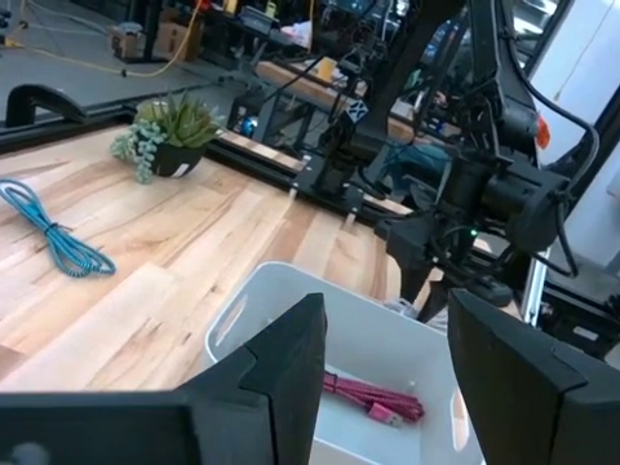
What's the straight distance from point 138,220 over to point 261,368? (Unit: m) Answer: 0.470 m
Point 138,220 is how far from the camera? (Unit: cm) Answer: 49.6 cm
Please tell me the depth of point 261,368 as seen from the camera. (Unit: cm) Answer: 6.6 cm
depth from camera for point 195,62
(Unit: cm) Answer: 448.4 cm
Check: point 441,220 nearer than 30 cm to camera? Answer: no
